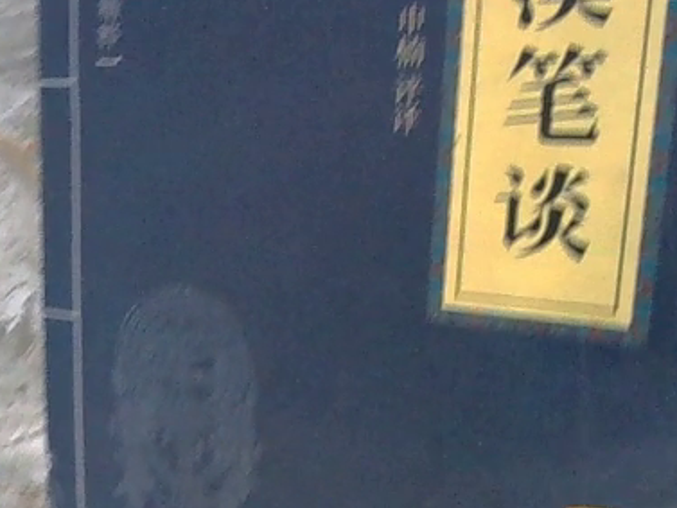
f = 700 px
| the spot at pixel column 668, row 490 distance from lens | 116 mm |
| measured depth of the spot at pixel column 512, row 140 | 119 mm |
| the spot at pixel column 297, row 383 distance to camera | 135 mm |
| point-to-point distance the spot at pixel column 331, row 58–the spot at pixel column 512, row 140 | 35 mm |
